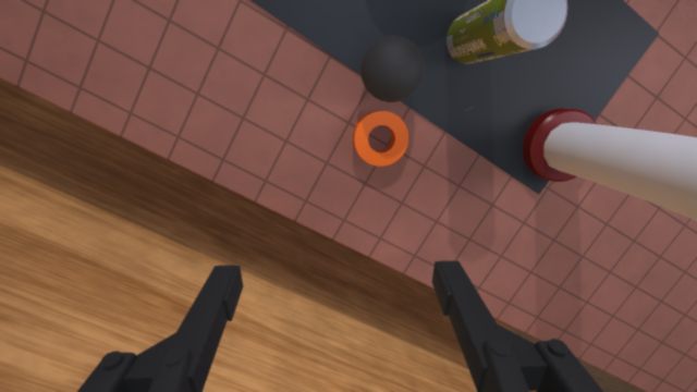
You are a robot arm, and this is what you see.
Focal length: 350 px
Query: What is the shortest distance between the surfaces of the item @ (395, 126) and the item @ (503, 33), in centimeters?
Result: 9 cm
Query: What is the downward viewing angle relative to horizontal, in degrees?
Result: 74°
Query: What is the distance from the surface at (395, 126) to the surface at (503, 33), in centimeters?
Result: 15 cm
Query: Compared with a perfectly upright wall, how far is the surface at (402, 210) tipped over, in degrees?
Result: 90°
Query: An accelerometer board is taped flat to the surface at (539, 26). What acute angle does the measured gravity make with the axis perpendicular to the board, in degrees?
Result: 0°
